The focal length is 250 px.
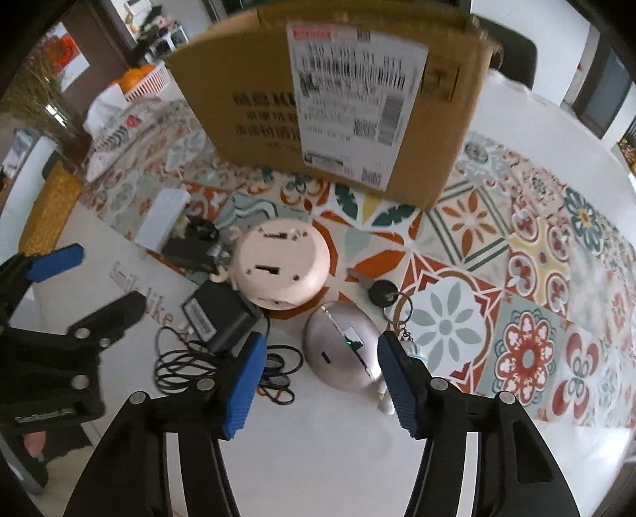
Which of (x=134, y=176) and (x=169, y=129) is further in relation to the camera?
(x=169, y=129)

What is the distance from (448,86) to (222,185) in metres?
0.237

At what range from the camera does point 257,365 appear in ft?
0.339

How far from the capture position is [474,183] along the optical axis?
0.666 feet

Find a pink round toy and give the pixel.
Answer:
(282, 271)

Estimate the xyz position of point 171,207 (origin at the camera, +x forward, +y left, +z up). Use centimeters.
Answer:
(22.7, 16.5, 7.3)

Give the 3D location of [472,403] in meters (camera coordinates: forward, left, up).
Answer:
(0.067, -0.055, -0.047)

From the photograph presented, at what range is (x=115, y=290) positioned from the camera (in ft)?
0.749

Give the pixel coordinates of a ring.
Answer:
[411,309]

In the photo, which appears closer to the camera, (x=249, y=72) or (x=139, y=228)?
(x=249, y=72)

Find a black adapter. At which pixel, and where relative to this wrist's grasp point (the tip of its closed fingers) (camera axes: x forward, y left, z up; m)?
[219,314], offset (0.036, 0.075, 0.007)

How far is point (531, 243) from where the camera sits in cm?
17.5

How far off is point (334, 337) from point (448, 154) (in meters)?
0.139

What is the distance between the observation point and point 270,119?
16.4cm

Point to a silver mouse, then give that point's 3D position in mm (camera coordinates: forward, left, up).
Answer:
(338,358), at (147, -11, -53)

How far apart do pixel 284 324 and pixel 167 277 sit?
13.9cm

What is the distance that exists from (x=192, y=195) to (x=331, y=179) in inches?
6.43

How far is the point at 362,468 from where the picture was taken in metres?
0.144

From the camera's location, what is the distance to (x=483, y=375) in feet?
0.496

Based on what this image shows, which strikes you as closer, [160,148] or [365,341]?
[365,341]

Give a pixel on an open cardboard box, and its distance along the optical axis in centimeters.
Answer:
(318, 100), 13.1 centimeters

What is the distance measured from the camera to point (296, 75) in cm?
11.6
